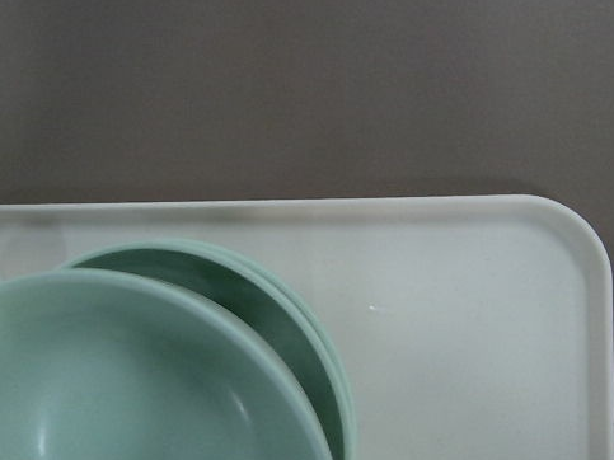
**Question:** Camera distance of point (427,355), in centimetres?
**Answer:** Around 25.4 centimetres.

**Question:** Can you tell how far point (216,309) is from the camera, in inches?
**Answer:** Roughly 8.3 inches.

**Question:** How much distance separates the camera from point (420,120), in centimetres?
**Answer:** That's 25.4 centimetres.

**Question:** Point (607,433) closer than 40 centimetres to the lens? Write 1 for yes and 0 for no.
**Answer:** 1

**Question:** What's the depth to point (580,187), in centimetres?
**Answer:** 24.6 centimetres or so.

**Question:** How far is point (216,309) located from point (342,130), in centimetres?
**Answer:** Around 9.8 centimetres, point to point.

